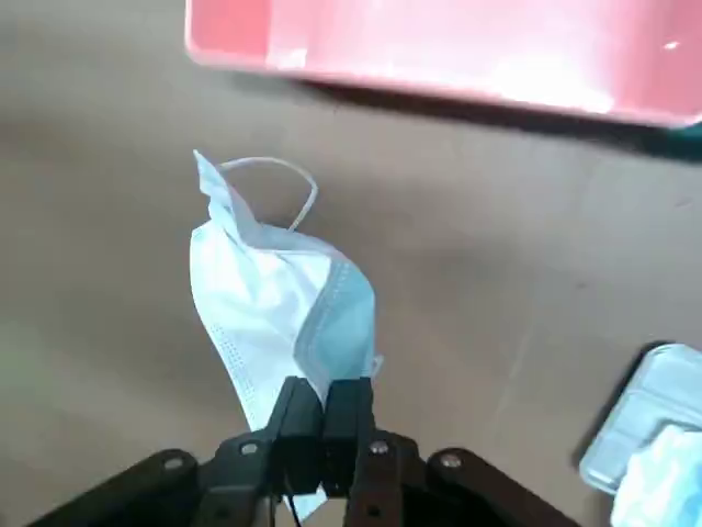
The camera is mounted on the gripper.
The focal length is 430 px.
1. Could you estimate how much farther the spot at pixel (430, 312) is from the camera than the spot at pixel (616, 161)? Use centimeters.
6.8 cm.
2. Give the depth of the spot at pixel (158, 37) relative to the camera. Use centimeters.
39.8 cm.
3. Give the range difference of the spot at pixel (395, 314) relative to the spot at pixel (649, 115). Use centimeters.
17.6 cm.
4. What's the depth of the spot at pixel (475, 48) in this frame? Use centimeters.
32.5 cm.
